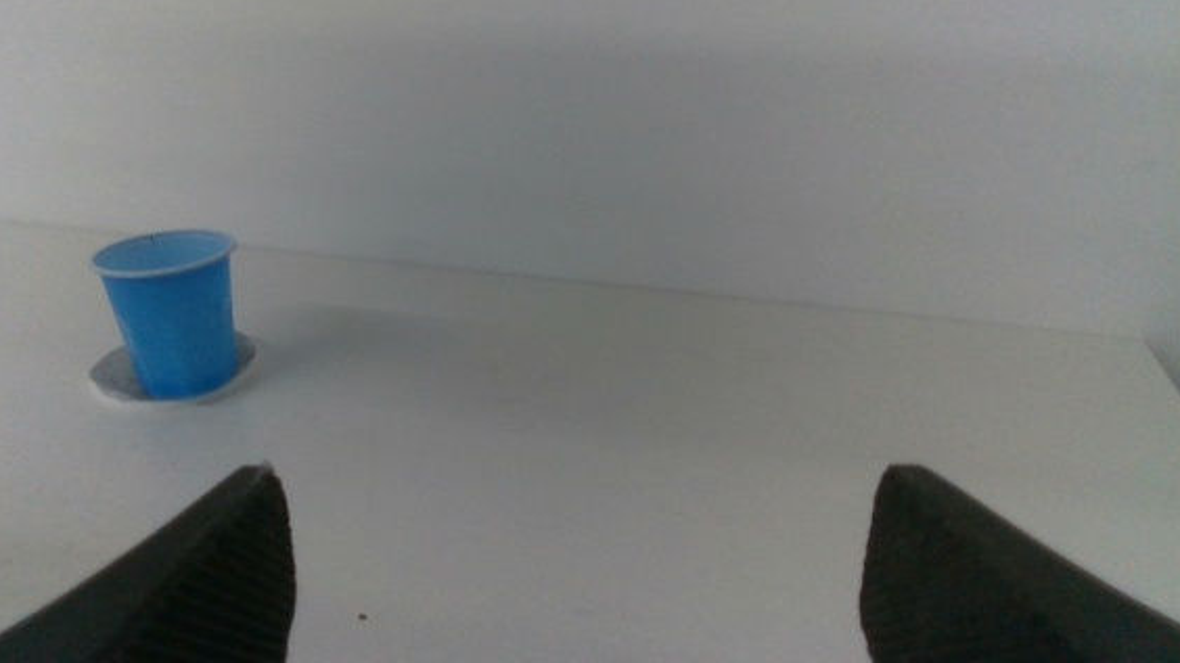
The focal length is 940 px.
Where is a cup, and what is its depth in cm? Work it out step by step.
Location: (162, 268)
Edges: (164, 233), (164, 398)
Apparent size = 398 − 233 = 165 px
Physical size ≈ 9.1 cm
Distance from the camera = focal length × physical size ÷ apparent size = 940 × 9.1 ÷ 165 = 51.8 cm
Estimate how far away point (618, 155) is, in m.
0.64
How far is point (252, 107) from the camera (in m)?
0.69
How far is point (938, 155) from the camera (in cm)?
58.6
